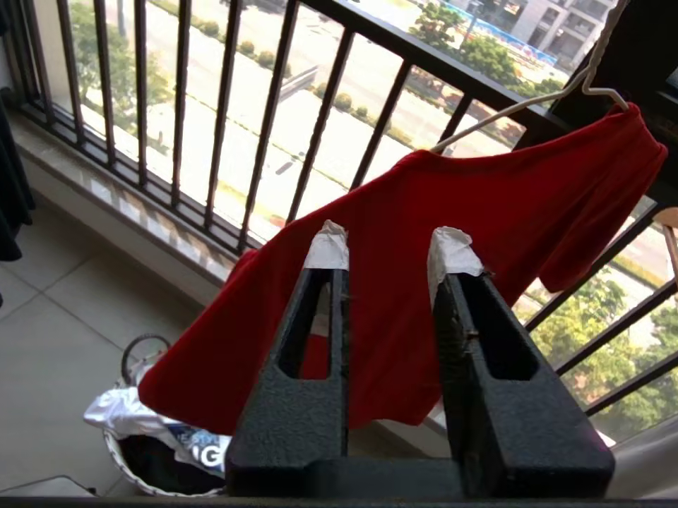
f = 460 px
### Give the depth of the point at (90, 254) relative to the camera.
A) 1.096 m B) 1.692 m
B

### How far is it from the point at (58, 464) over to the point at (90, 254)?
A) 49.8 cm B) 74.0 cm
B

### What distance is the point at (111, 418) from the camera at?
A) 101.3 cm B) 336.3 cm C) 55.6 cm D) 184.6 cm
A

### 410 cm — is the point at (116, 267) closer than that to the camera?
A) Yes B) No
A

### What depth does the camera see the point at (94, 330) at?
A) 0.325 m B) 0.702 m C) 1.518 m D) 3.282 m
C

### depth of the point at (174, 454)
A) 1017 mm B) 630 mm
A

